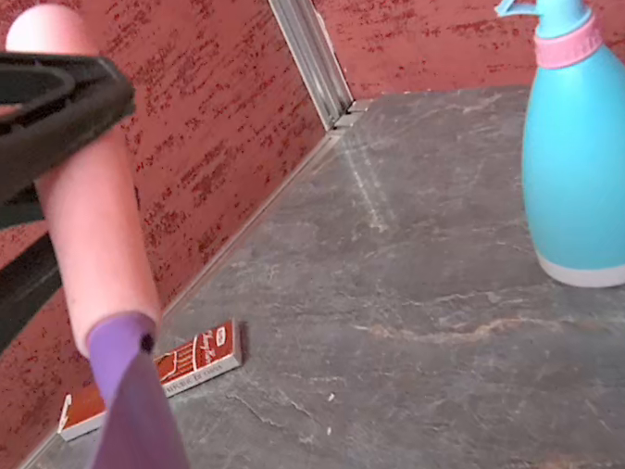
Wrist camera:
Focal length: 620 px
> What's the z-distance of the point at (17, 144) from the camera? Tell me briefly.
It's about 0.114 m away.
> By how much does the camera's distance to the point at (303, 289) exceed its distance to the point at (612, 272)? Tell me briefly.
0.145 m, approximately.
> Depth to the point at (566, 427), please. Tell me briefly.
Maybe 0.376 m.
> Is it the point at (470, 422) or the point at (60, 232) that's closer to the camera? Tell me briefly.
The point at (60, 232) is in front.
> Is the separation between the point at (147, 95) and the camera under 1.6 m? (Y/N)
Y
